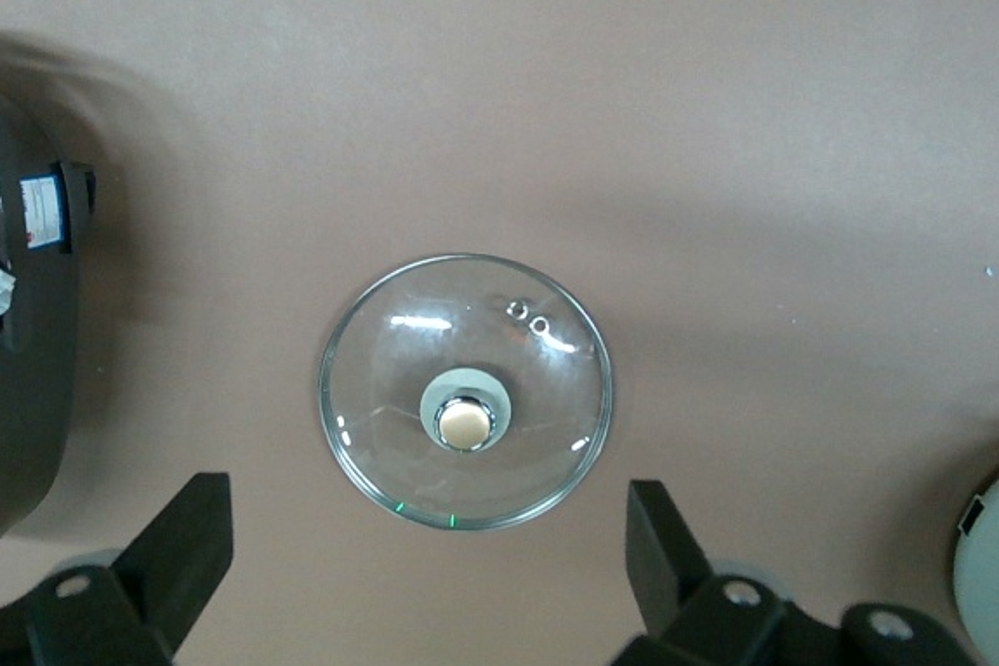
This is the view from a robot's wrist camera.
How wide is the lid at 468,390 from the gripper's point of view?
I'd put it at 24.1 cm.
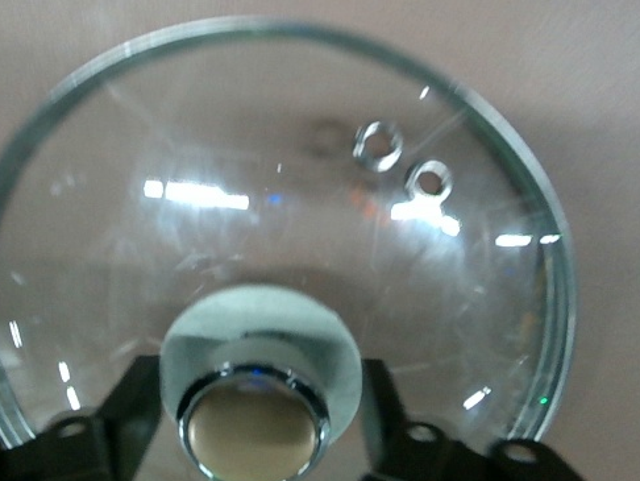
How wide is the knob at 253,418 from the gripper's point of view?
I'd put it at 5.9 cm.
